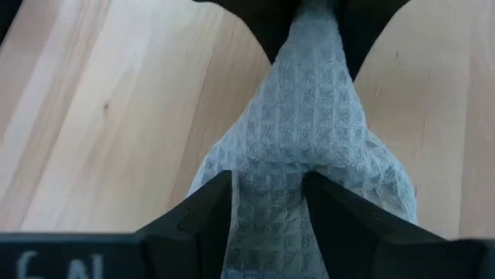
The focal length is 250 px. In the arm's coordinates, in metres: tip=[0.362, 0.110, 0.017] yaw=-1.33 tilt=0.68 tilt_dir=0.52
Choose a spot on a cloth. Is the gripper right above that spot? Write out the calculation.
Cloth: at (299, 132)
Spot straight below the gripper: (273, 183)
Offset right in the image ≈ 0.012 m
Offset up in the image ≈ 0.020 m
Image right, in the arm's axes = (cos(yaw), sin(yaw)) = (cos(-1.33), sin(-1.33)) = (0.238, -0.971)
Image up, in the arm's axes = (-sin(yaw), cos(yaw)) = (0.971, 0.238)
Move = offset right × image right + offset up × image up = 0.012 × (0.238, -0.971) + 0.020 × (0.971, 0.238) = (0.022, -0.007) m
Target = tip + move = (0.362, 0.110) + (0.022, -0.007) = (0.384, 0.103) m
Distance to move = √(0.022² + (-0.007)²) = 0.023 m
Lined up (within 0.02 m)? 0.023 ≥ 0.02, so no
